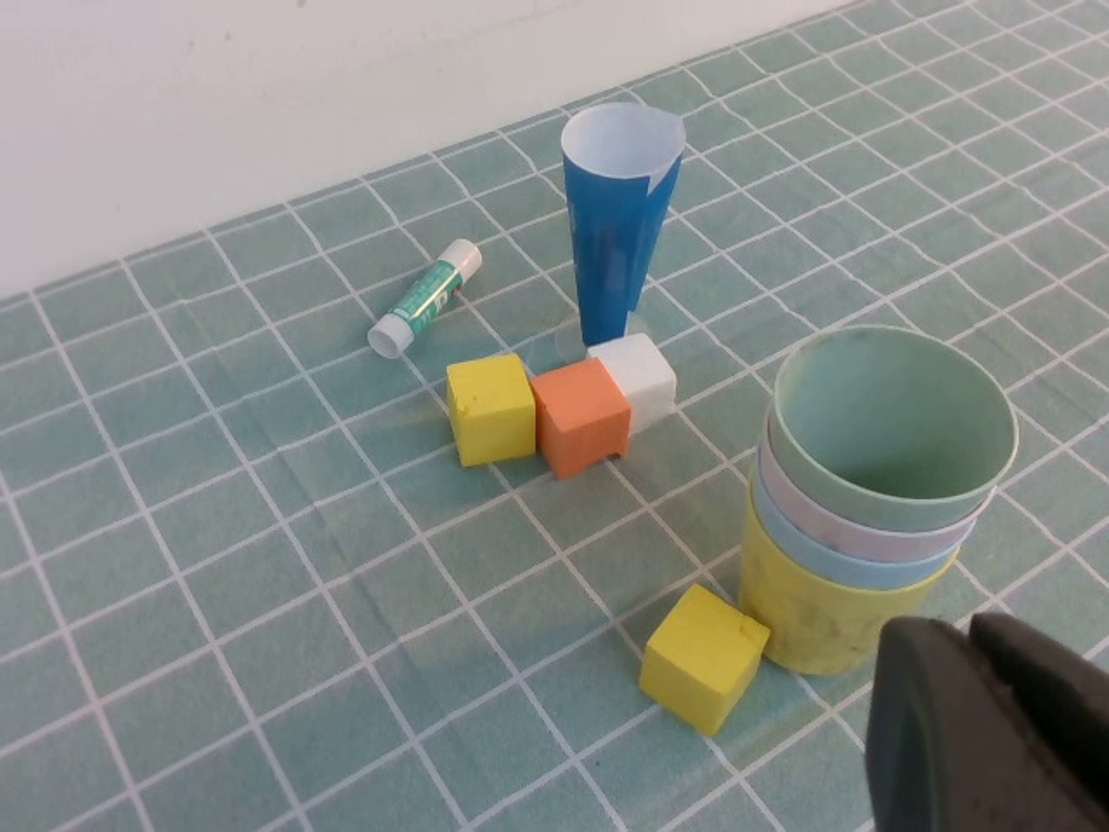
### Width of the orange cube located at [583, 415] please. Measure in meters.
0.043

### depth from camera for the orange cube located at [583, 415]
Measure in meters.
0.465

